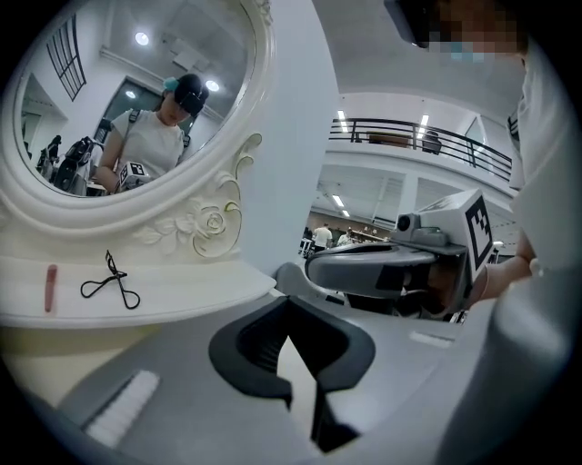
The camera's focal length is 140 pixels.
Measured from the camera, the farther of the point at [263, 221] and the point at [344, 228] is the point at [344, 228].
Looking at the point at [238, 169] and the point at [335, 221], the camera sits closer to the point at [238, 169].
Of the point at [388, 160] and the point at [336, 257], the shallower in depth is the point at [336, 257].
